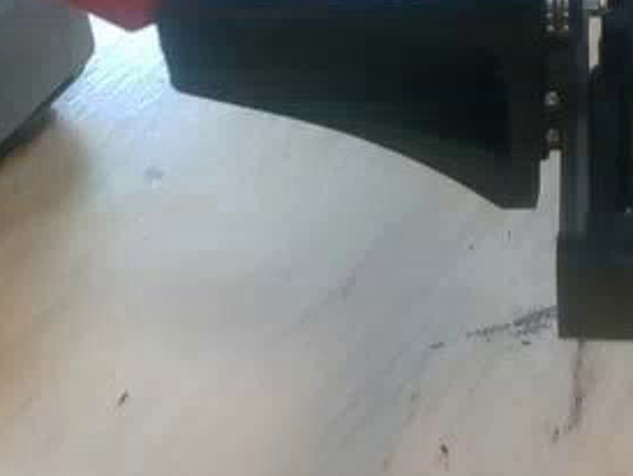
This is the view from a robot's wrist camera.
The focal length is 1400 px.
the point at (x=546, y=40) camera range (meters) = 0.223
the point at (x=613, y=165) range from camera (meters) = 0.216
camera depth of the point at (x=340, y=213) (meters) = 0.430
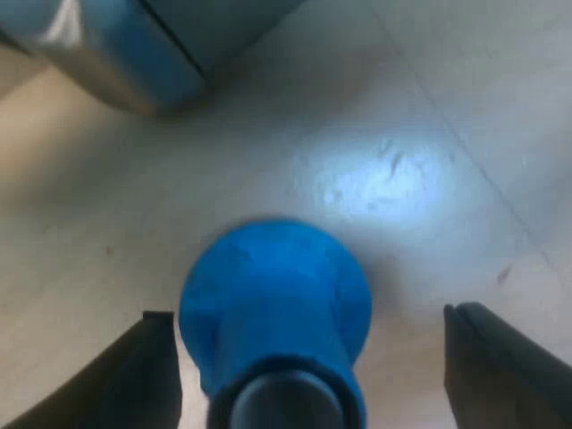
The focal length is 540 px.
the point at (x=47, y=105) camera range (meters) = 0.139
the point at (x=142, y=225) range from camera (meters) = 0.146
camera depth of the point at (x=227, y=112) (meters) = 0.143
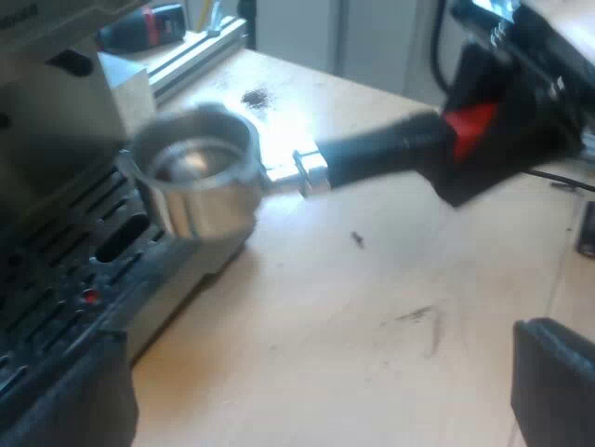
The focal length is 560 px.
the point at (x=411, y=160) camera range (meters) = 0.307
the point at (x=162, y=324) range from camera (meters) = 0.436
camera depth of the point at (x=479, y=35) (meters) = 0.313
